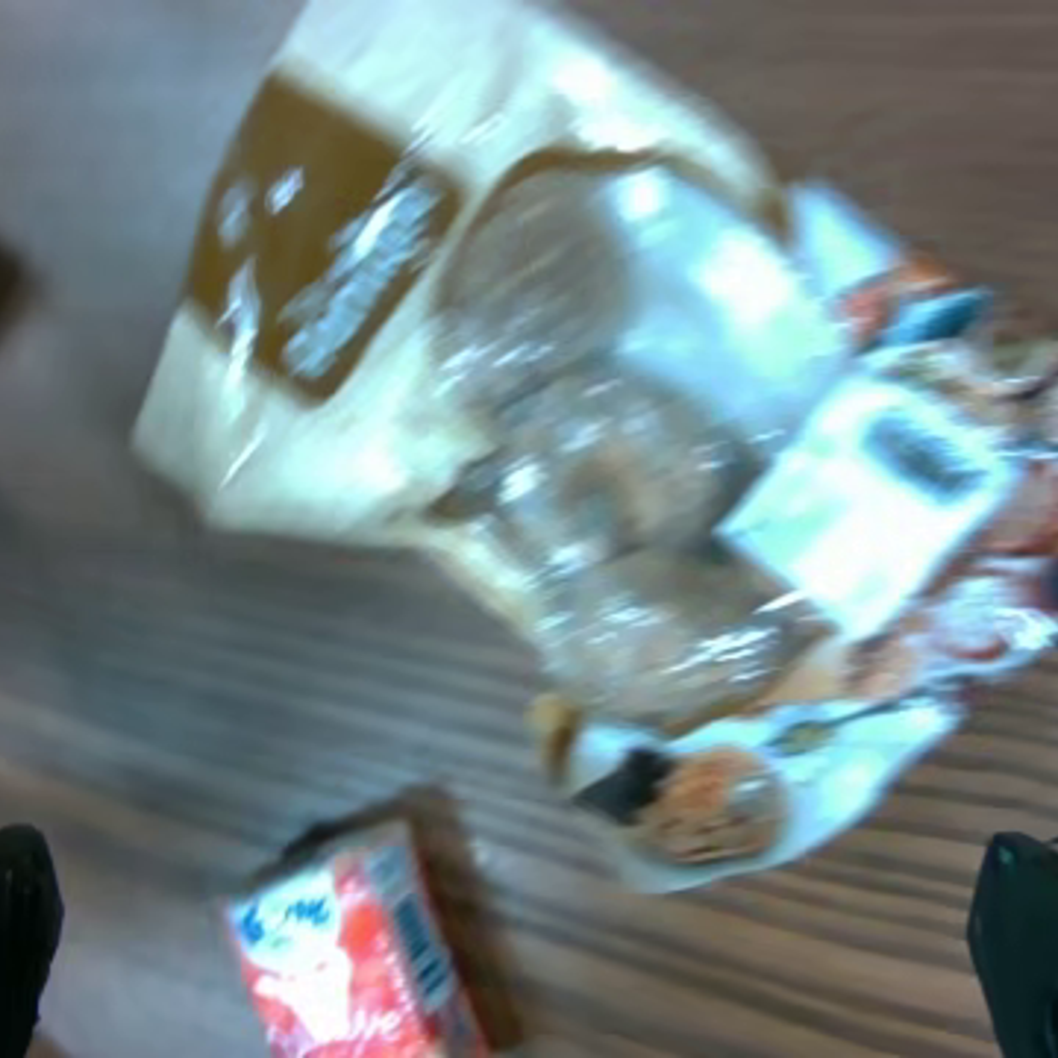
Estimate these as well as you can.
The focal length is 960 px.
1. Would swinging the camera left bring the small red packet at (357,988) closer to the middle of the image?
yes
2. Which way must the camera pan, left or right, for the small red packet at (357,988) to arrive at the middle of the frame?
left
